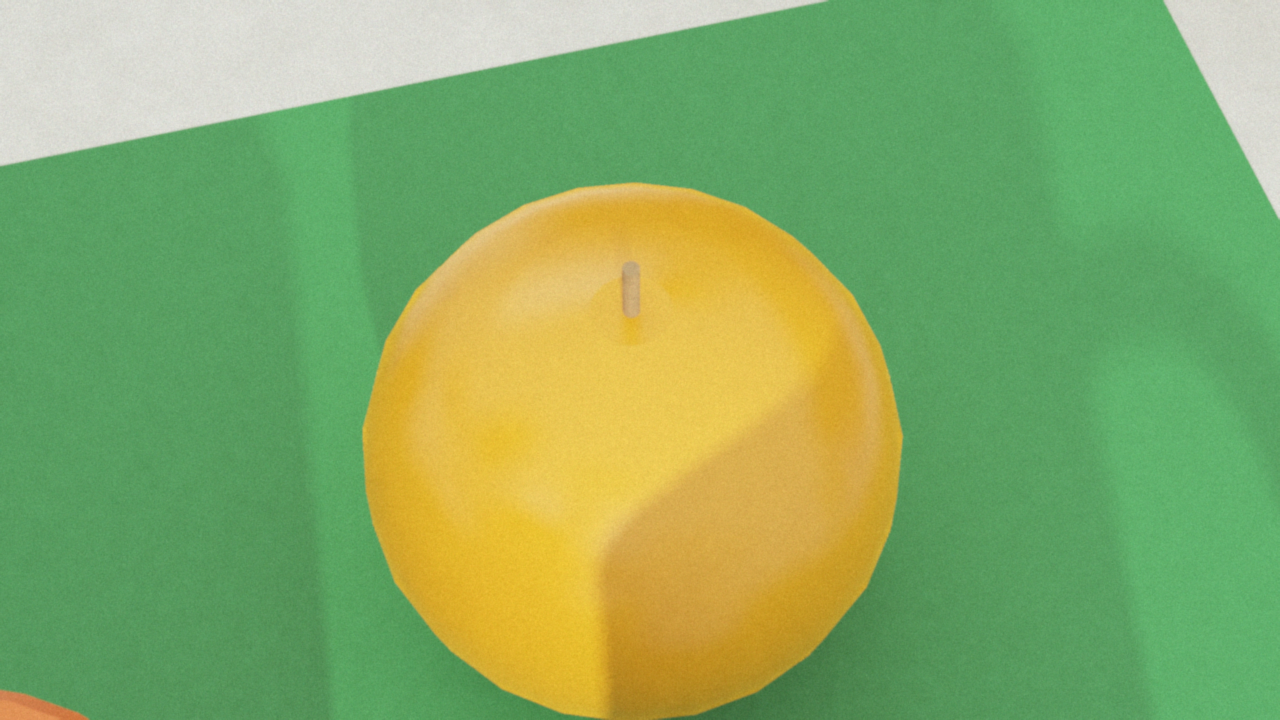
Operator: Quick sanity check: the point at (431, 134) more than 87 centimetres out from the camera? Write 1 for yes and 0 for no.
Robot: 0
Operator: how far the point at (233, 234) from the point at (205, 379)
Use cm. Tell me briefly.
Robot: Roughly 3.3 centimetres in a straight line.
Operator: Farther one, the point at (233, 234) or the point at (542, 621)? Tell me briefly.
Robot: The point at (233, 234) is the more distant one.
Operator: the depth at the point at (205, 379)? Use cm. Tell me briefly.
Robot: It's roughly 39.7 centimetres from the lens.
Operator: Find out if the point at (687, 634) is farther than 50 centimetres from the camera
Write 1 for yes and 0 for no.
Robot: 0
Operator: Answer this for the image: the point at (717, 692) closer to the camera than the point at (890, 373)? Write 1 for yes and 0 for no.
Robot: 1
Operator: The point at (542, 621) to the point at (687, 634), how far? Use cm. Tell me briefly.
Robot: ~2.1 centimetres
